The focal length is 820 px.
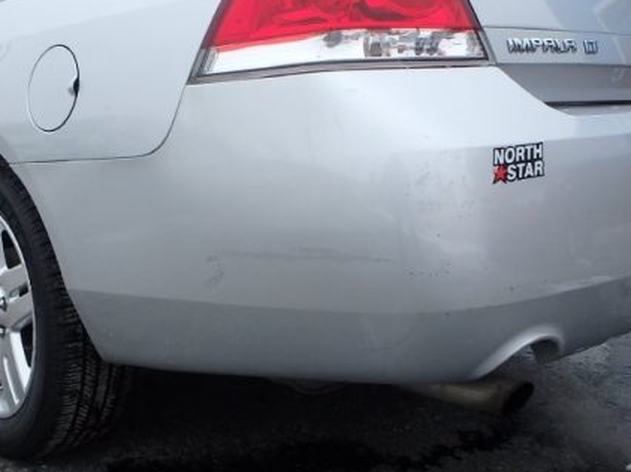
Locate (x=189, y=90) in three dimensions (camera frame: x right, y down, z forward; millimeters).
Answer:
(-239, -276, 1527)

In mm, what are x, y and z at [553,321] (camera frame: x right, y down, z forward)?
(427, 153, 1536)

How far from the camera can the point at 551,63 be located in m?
1.64

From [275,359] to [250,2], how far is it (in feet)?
2.20

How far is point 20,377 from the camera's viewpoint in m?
1.95

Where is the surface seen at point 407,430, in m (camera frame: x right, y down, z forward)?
(0.24, 0.53, 2.29)

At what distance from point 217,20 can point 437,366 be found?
2.46ft

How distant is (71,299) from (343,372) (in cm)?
65

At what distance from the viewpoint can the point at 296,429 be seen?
7.44 feet

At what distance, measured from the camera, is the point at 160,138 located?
155 centimetres

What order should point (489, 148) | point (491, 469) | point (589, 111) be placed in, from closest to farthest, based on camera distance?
1. point (489, 148)
2. point (589, 111)
3. point (491, 469)

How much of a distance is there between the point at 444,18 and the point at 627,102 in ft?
1.86

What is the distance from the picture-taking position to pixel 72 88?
1.73 meters

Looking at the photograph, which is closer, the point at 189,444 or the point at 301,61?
the point at 301,61

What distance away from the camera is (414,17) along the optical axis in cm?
148

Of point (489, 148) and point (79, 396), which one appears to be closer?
point (489, 148)

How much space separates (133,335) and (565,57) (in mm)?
1041

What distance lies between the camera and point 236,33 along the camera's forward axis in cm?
150

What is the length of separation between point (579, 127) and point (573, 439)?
1056 millimetres

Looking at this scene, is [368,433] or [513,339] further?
[368,433]

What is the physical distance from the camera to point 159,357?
1688mm

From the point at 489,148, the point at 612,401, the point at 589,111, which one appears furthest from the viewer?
the point at 612,401

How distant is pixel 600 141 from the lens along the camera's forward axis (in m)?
1.59
